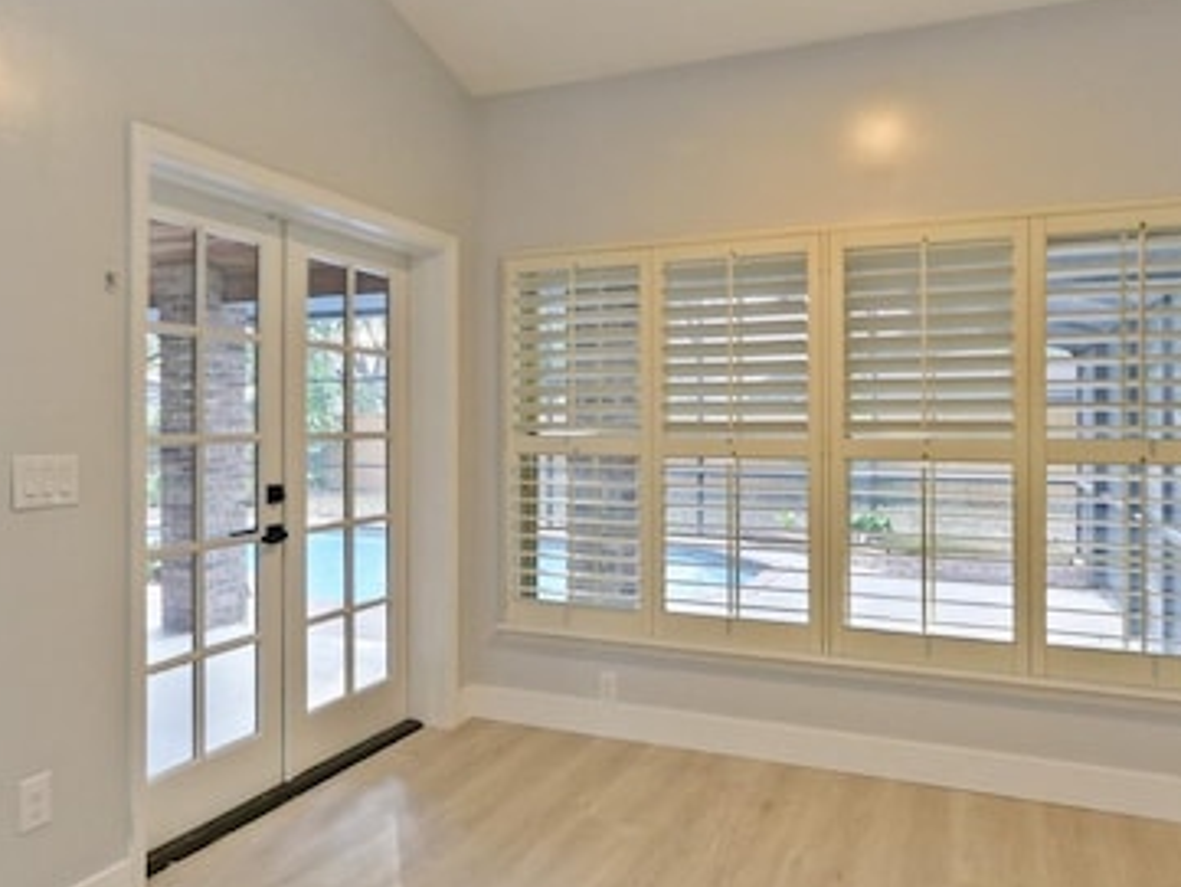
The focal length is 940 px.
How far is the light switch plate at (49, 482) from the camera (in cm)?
228.5
